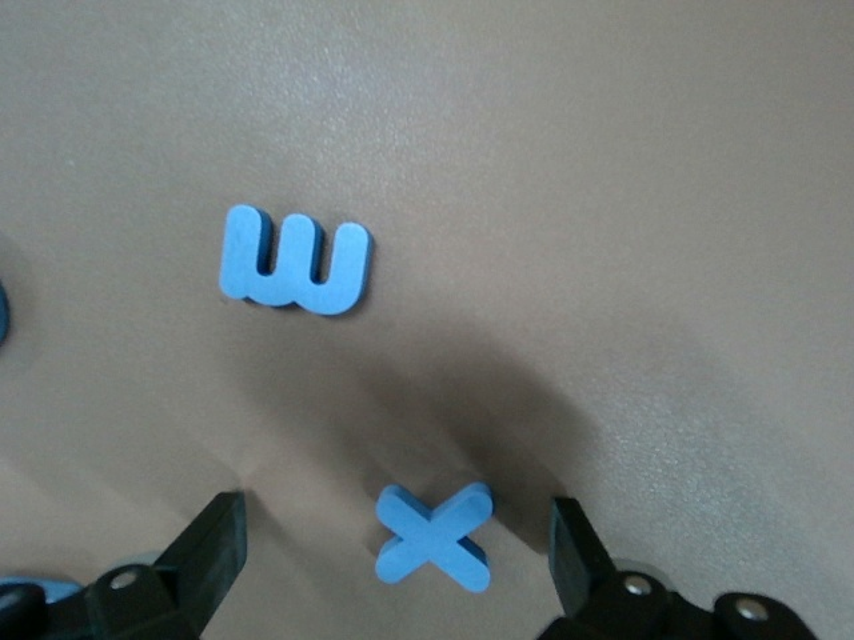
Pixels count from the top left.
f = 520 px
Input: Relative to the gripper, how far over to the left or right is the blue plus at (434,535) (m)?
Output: 0.011 to the right
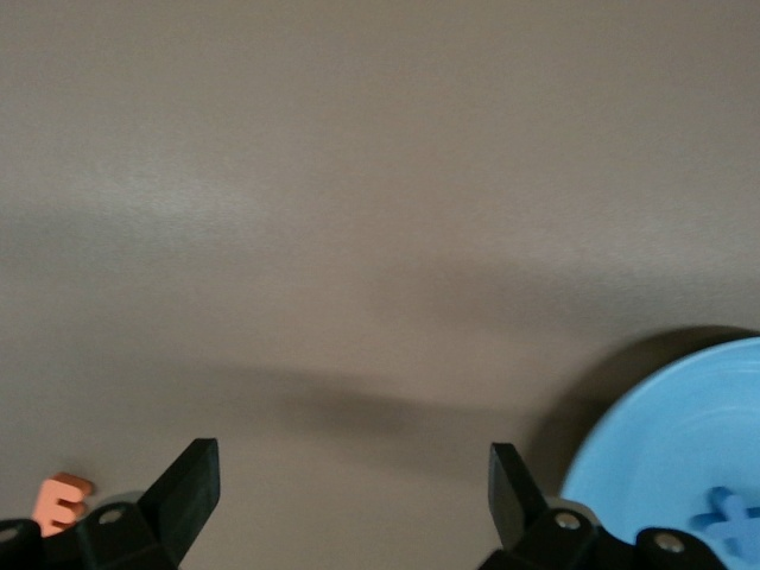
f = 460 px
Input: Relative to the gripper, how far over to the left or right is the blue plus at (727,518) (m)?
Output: 0.178 to the right
